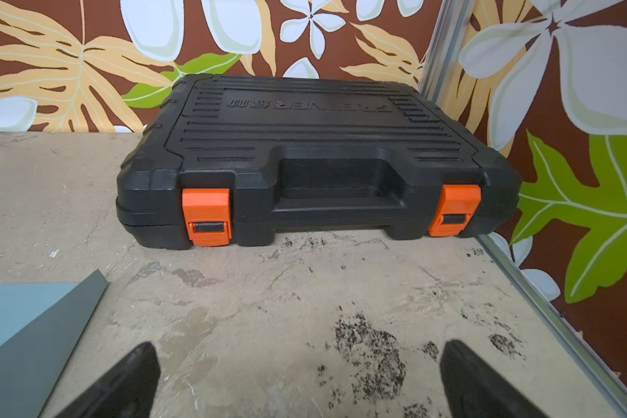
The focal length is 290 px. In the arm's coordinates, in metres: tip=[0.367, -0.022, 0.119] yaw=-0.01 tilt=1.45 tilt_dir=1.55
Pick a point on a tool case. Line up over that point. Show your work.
Tool case: pixel (258, 156)
Spot straight below the gripper: below the image
Offset right in the image ≈ -0.035 m
Offset up in the image ≈ 0.176 m
Image right, in the arm's axes = (cos(yaw), sin(yaw)) = (cos(-0.01), sin(-0.01)) = (1.000, -0.010)
Image up, in the arm's axes = (-sin(yaw), cos(yaw)) = (0.010, 1.000)
Move = offset right * image right + offset up * image up = -0.035 * (1.000, -0.010) + 0.176 * (0.010, 1.000) = (-0.033, 0.176) m
New position = tip + move = (0.367, -0.022) + (-0.033, 0.176) = (0.334, 0.154) m
Distance to move = sqrt((-0.033)^2 + 0.176^2) = 0.179 m
Already lined up (within 0.02 m)? 0.179 >= 0.02, so no
